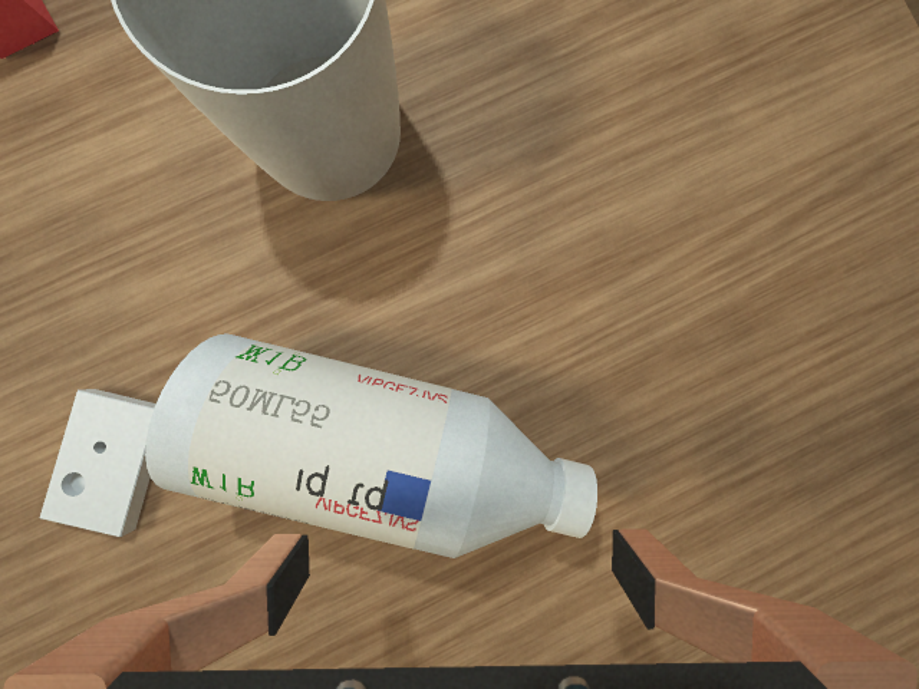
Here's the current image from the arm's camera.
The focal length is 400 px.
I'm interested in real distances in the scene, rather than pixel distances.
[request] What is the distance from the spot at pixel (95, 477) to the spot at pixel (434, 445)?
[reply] 0.172 meters
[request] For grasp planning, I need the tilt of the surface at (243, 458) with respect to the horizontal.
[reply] 9 deg
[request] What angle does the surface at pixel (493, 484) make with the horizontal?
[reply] 33 deg
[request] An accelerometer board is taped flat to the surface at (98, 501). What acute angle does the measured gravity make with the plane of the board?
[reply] 90 deg
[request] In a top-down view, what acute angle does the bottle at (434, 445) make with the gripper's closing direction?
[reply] 15 deg
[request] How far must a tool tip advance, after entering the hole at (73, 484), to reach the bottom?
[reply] 0.005 meters
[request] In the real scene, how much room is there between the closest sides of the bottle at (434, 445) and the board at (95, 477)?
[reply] 0.036 meters
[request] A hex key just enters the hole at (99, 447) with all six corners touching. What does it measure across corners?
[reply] 0.006 meters
